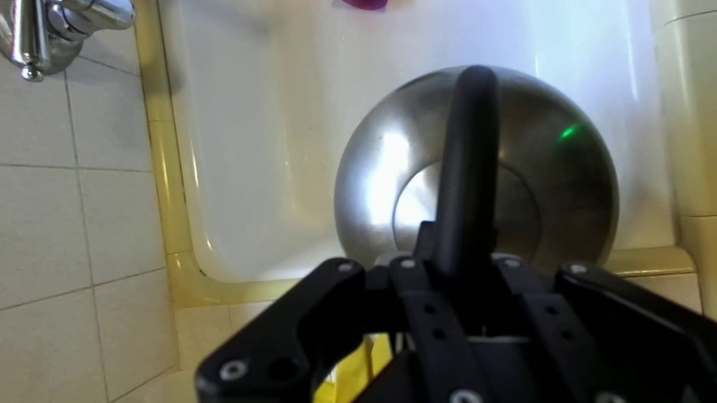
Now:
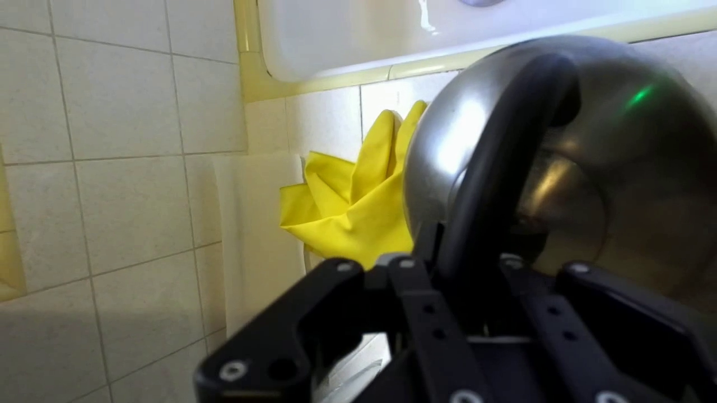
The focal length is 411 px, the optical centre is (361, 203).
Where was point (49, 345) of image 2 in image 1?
out of view
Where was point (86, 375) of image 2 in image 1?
out of view
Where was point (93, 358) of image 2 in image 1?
out of view
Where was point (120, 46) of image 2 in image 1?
[31, 302]
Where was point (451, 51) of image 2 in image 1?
hidden
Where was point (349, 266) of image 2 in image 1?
on the gripper
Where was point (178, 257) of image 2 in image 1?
out of view
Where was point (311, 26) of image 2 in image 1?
[243, 212]
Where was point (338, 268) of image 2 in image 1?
on the gripper
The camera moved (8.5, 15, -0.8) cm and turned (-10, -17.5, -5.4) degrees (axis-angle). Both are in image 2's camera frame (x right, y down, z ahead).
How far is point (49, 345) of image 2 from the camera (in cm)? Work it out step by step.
In image 1: out of view, so can't triangulate
Depth ≈ 36.6 cm
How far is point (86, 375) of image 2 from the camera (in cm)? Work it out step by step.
In image 1: out of view, so can't triangulate
Depth ≈ 39.2 cm
